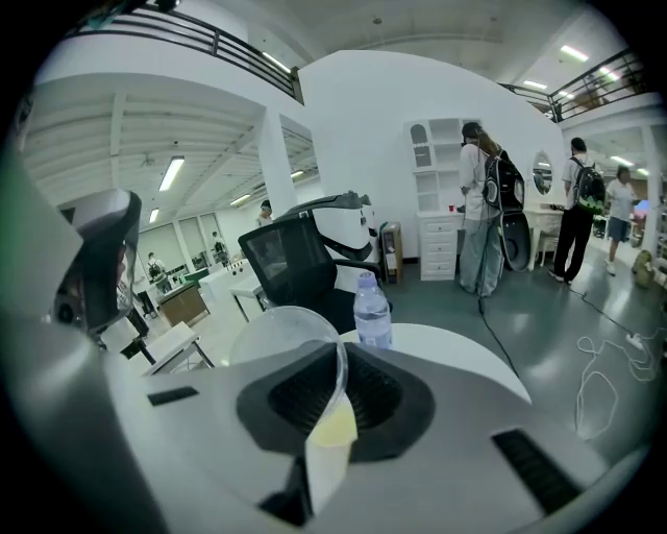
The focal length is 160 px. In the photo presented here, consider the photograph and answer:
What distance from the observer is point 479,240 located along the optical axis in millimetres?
1085

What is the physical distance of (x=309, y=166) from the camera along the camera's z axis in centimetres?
388.4

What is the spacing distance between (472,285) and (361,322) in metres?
1.628

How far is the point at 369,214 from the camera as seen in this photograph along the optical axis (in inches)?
66.85

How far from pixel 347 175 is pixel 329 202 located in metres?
1.385

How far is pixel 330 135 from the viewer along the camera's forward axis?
1.876 metres

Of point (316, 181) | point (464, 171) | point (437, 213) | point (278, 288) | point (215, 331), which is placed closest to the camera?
point (278, 288)

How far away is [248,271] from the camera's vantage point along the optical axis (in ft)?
11.288

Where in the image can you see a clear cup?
(281, 330)

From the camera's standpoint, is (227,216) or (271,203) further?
(227,216)

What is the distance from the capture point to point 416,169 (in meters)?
1.541

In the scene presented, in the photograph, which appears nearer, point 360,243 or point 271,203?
point 360,243

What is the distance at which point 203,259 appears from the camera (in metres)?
4.545

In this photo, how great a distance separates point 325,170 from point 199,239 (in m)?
5.225

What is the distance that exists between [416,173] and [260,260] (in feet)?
6.100

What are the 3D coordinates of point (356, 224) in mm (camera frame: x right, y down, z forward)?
(117, -285, 1079)

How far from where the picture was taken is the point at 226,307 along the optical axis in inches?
94.78

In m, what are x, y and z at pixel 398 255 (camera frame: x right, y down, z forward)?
(0.656, -0.115, 1.700)
